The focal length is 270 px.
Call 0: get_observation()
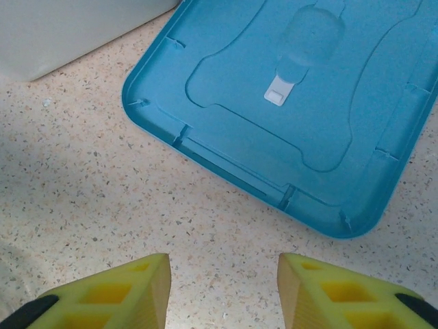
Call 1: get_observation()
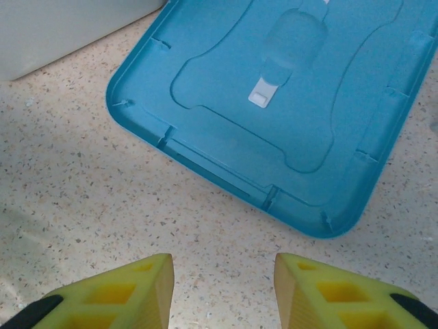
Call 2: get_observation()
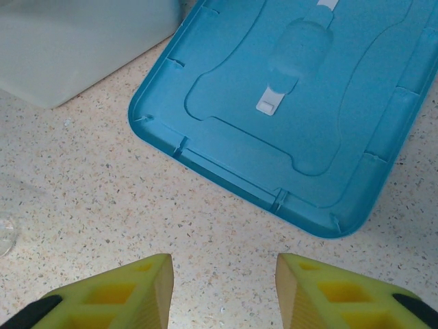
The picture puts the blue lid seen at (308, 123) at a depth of 25.6 centimetres.
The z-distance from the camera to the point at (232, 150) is 25.7 centimetres.
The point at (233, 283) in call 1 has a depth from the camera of 21.8 centimetres.
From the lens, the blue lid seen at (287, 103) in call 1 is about 25.0 centimetres away.
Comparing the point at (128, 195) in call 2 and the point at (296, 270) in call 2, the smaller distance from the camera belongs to the point at (296, 270) in call 2.
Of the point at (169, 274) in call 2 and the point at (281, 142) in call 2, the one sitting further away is the point at (281, 142) in call 2.
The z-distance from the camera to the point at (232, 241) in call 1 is 22.5 centimetres.
